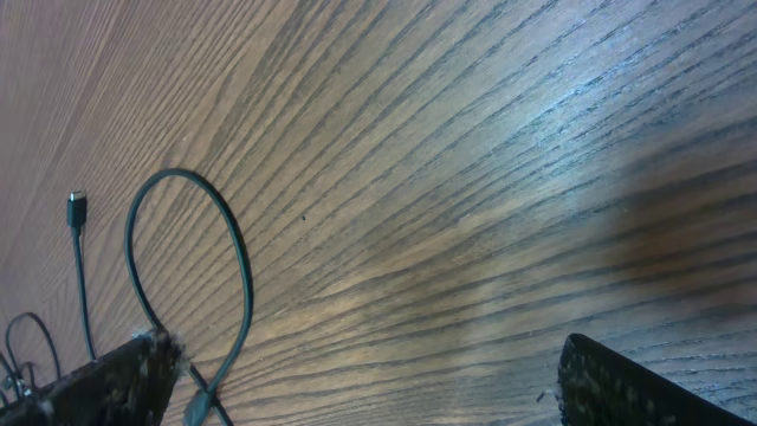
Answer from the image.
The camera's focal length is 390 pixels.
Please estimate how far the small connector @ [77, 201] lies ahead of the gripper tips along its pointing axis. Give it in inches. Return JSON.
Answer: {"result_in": 8.1}
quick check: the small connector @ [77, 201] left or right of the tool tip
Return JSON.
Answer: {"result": "left"}
